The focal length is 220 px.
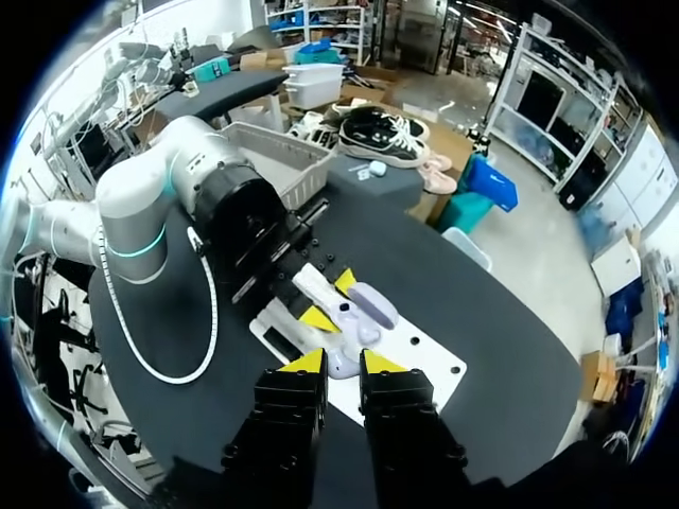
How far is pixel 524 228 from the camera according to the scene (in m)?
1.419

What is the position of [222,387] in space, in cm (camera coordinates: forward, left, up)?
(26.5, 18.4, -18.3)

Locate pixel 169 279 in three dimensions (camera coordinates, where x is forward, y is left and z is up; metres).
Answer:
(0.339, 0.341, -0.026)

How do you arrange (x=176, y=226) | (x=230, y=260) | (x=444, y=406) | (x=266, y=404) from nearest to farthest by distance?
(x=266, y=404) → (x=230, y=260) → (x=444, y=406) → (x=176, y=226)

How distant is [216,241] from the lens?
0.153 metres

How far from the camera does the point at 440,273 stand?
0.359 metres

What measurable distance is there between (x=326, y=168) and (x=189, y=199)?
27.3cm

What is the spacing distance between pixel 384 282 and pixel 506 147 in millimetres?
3044

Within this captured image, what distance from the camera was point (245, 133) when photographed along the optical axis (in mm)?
468

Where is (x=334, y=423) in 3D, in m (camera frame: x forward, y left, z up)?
(0.253, 0.013, -0.217)

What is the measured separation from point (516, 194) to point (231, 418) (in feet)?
5.025

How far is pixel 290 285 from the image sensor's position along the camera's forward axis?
0.195 meters

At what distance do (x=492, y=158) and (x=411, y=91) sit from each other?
230.1 cm

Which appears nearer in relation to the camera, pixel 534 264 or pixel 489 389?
pixel 489 389

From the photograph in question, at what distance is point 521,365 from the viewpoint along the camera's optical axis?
27.9cm

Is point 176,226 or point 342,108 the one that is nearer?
point 176,226

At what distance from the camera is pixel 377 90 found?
1.784 metres

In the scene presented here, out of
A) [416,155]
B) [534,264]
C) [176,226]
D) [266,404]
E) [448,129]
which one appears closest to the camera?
[266,404]

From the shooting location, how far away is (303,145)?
40.2cm

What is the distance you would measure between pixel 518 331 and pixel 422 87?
4.059m

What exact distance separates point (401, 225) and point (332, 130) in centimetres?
56.9

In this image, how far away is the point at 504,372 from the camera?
27.6cm
